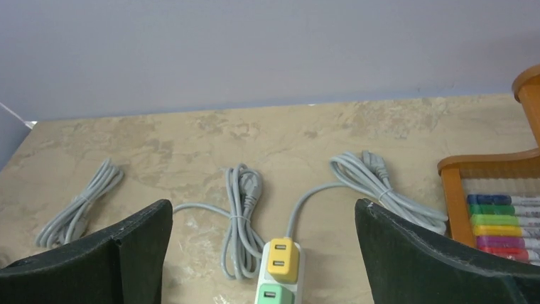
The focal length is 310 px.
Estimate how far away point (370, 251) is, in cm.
12.7
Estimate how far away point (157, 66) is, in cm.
54.6
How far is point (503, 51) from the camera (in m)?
0.42
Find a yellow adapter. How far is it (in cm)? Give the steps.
Pixel: (282, 260)
Edges: (267, 260), (298, 260)
Span in the image = 298 − 267 = 31 px
True span ≈ 3.5 cm
Distance from the camera = focal length × true span / span in the image = 310 × 3.5 / 31 = 35.0 cm
